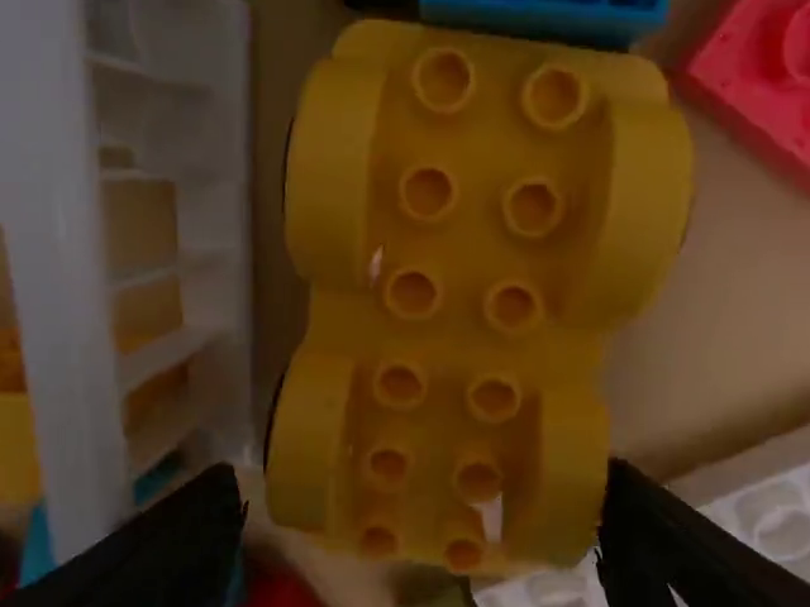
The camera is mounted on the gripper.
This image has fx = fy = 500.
Give the fingertip-relative position of the yellow block located at (490, 189), gripper frame.
=> The move is 1.0 cm right, 5.7 cm up and 0.2 cm back.
Give the fingertip-relative position of the blue block located at (603, 24), gripper frame.
=> The move is 2.6 cm right, 7.8 cm up and 0.9 cm forward.
